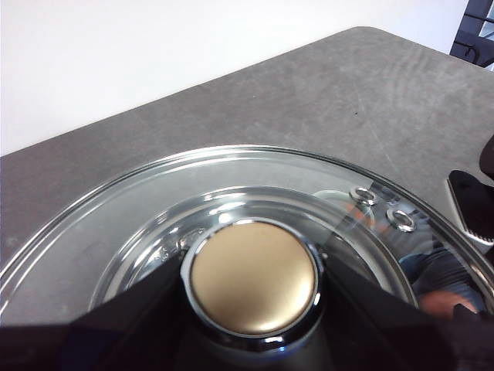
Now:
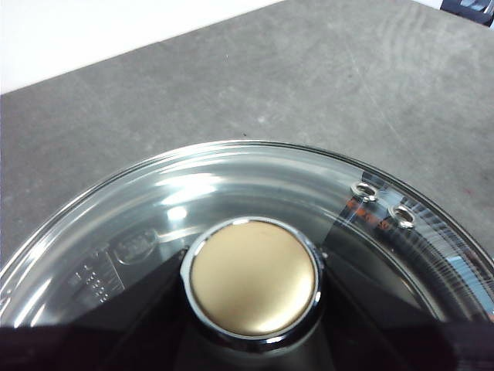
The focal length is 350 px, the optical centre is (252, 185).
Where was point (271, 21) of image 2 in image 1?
[291, 65]
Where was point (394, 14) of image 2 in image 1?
[400, 57]
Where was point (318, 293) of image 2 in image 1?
moved
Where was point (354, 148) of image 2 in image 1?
hidden
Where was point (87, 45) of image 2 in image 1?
[144, 89]
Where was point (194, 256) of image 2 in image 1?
moved
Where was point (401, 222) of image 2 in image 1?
moved
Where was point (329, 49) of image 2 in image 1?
[340, 90]
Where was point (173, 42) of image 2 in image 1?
[210, 84]
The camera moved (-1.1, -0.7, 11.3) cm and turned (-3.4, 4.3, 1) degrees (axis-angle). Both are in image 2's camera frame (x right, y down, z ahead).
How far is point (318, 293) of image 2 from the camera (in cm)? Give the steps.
Same point in image 1: it moved, so can't triangulate
Depth by eye ≈ 9.8 cm
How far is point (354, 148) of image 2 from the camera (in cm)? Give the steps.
Same point in image 1: hidden, so can't triangulate
Depth by eye ≈ 44.6 cm
